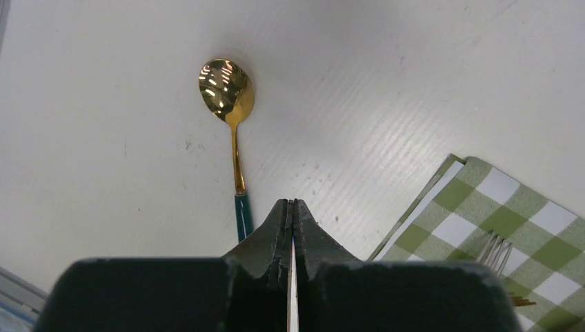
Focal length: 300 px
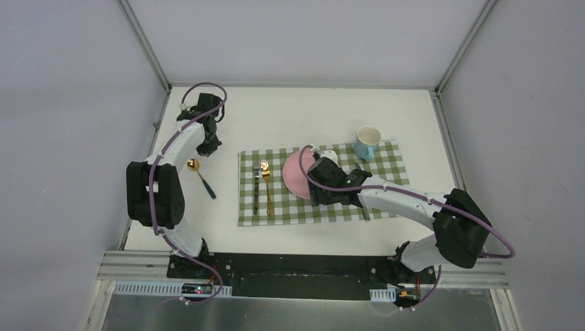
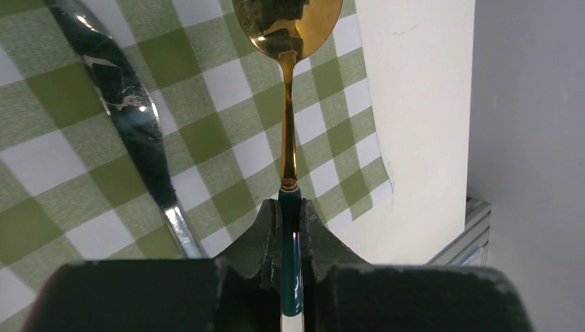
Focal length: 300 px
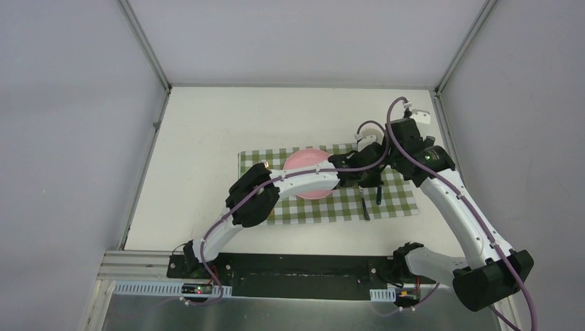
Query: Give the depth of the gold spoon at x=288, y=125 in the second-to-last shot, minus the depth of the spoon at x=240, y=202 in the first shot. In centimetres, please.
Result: -12.4
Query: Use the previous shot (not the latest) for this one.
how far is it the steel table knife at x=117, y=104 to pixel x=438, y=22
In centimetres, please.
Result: 32.0
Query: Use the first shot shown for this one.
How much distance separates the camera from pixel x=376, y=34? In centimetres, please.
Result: 19.5
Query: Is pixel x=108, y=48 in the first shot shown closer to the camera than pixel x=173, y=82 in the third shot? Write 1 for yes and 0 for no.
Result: 0
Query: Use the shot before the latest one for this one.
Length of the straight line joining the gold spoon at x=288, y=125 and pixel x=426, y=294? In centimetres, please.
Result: 10.5
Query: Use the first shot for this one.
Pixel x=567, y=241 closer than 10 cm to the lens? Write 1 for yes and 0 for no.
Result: 0
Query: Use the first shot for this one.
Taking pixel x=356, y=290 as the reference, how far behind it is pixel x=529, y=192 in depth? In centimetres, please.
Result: 18.3
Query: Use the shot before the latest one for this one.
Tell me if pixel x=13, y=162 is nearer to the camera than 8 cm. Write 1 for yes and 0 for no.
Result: 0
